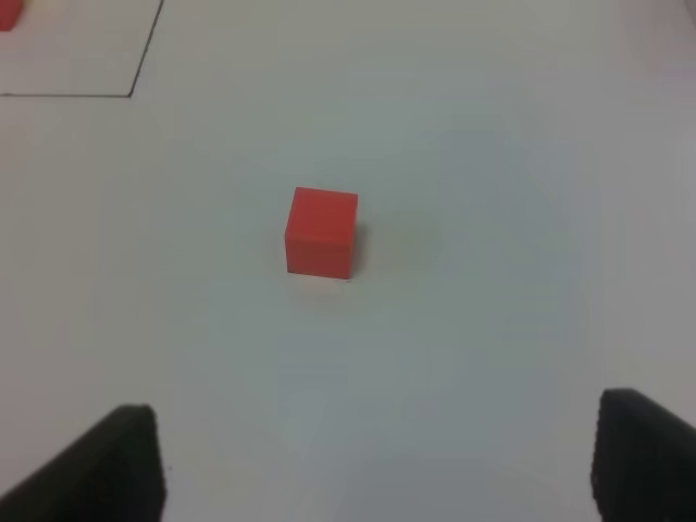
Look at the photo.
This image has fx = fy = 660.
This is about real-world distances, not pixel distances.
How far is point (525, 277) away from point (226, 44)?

0.325 m

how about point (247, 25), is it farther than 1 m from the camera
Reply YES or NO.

NO

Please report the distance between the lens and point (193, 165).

0.477 m

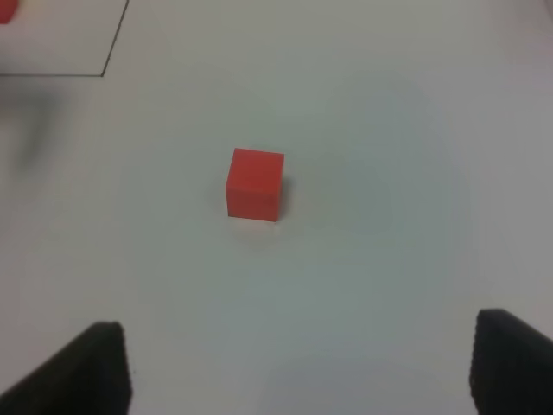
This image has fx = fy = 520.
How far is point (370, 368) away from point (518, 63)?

0.377 m

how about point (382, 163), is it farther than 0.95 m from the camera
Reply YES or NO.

NO

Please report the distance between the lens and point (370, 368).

0.349 m

